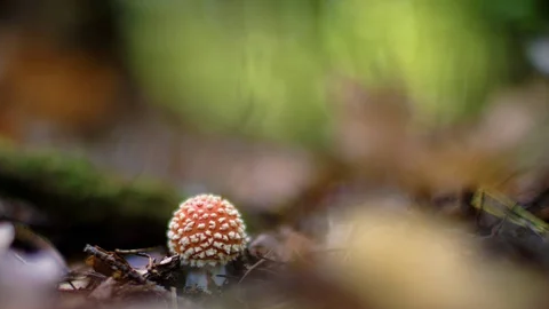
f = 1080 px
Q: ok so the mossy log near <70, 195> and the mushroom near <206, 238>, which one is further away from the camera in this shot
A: The mossy log is farther.
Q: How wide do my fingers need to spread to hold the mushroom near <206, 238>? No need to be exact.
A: Around 3 centimetres across.
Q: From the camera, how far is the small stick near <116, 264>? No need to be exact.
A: About 44 centimetres.
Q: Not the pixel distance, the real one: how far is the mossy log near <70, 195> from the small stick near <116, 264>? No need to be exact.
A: Roughly 13 centimetres.
